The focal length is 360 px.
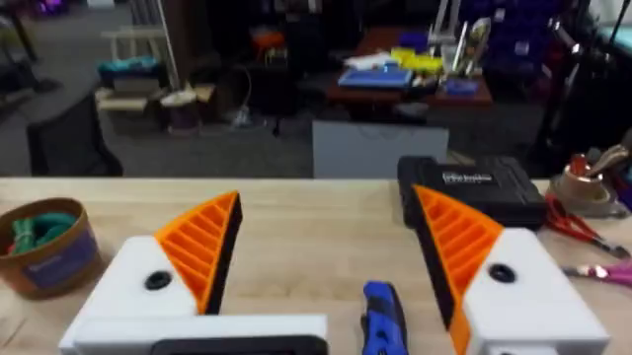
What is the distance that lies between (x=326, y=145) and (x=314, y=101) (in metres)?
1.918

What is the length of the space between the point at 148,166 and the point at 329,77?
5.015ft

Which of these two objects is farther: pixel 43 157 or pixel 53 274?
pixel 43 157

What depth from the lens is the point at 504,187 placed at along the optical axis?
0.618 meters

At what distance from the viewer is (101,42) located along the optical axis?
17.057 feet

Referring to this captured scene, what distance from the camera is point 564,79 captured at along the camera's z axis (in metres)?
2.278

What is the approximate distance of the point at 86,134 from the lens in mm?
1445

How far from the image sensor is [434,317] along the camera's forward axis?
1.572ft

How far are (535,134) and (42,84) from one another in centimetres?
536.6

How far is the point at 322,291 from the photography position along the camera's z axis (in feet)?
1.715

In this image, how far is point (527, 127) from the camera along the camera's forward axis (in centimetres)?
290.2

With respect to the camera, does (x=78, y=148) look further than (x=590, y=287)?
Yes

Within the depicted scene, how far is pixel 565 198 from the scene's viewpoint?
640 mm

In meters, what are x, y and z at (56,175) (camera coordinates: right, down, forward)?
(-0.916, 0.010, 1.255)

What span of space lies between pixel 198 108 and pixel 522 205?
3100mm

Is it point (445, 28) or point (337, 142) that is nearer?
point (337, 142)

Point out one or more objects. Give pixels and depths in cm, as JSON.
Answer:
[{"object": "black case", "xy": [473, 187], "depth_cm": 62.2}]

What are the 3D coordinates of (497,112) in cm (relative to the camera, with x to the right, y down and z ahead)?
(155.1, -52.0, 316.2)
